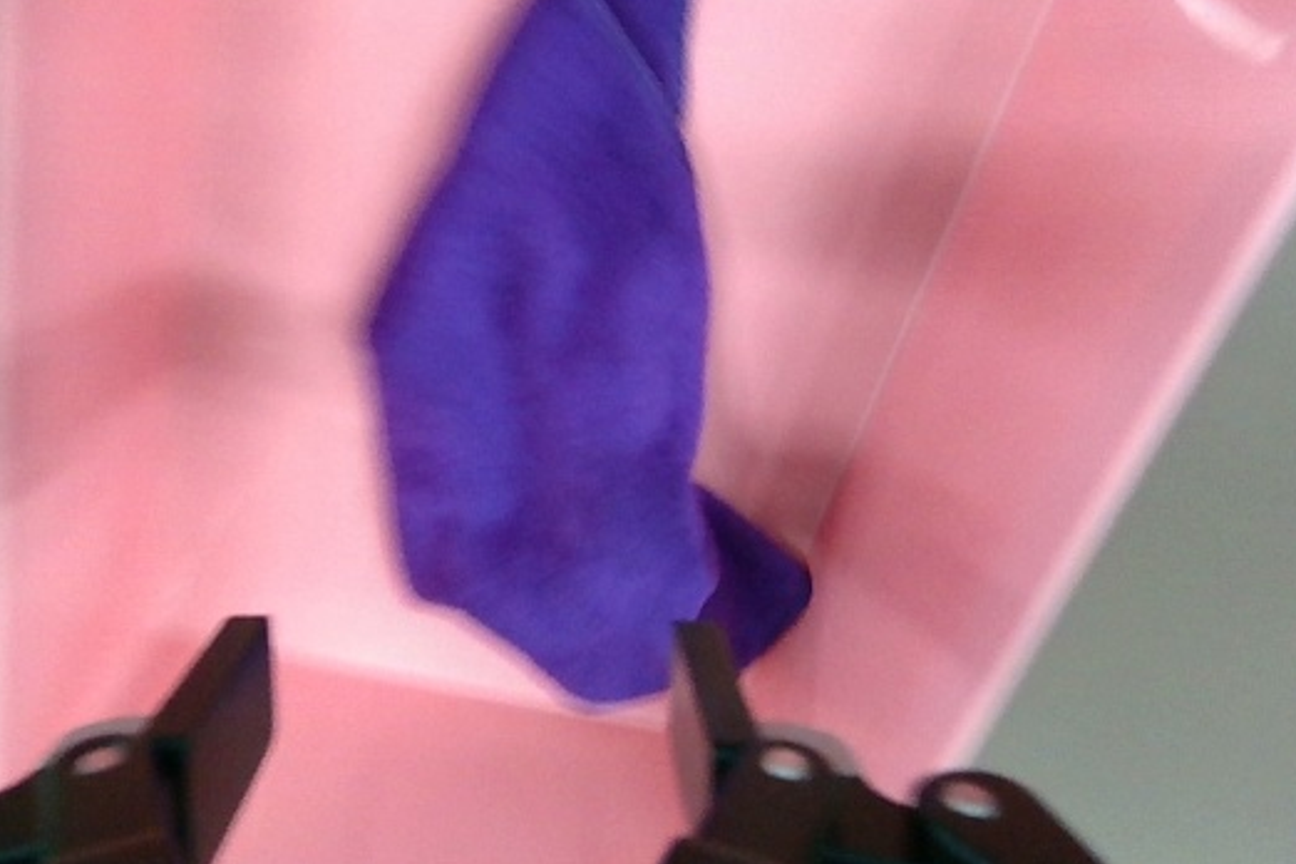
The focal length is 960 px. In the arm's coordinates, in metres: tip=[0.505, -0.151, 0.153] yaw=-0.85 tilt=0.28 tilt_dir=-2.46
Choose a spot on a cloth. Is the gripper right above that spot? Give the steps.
Cloth: at (549, 386)
Where the gripper would land: (505, 356)
Offset right in the picture ≈ 0.013 m
Offset up in the picture ≈ -0.008 m
Picture right, in the arm's axes = (cos(yaw), sin(yaw)) = (cos(-0.85), sin(-0.85)) = (0.660, -0.751)
Picture up, in the arm's axes = (-sin(yaw), cos(yaw)) = (0.751, 0.660)
Move = offset right × picture right + offset up × picture up = 0.013 × (0.660, -0.751) + (-0.008) × (0.751, 0.660) = (0.003, -0.015) m
New position = tip + move = (0.505, -0.151) + (0.003, -0.015) = (0.508, -0.166) m
Length of the move = √(0.003² + (-0.015)²) = 0.015 m
Lined up (within 0.02 m)? 0.015 < 0.02, so yes
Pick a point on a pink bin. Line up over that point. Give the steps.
Pink bin: at (1133, 212)
Where the gripper would land: (505, 356)
Offset right in the picture ≈ 0.142 m
Offset up in the picture ≈ 0.057 m
Picture right, in the arm's axes = (cos(yaw), sin(yaw)) = (cos(-0.85), sin(-0.85)) = (0.660, -0.751)
Picture up, in the arm's axes = (-sin(yaw), cos(yaw)) = (0.751, 0.660)
Move = offset right × picture right + offset up × picture up = 0.142 × (0.660, -0.751) + 0.057 × (0.751, 0.660) = (0.137, -0.069) m
New position = tip + move = (0.505, -0.151) + (0.137, -0.069) = (0.642, -0.220) m
Length of the move = √(0.137² + (-0.069)²) = 0.153 m
Lined up already (within 0.02 m)? 0.153 ≥ 0.02, so no
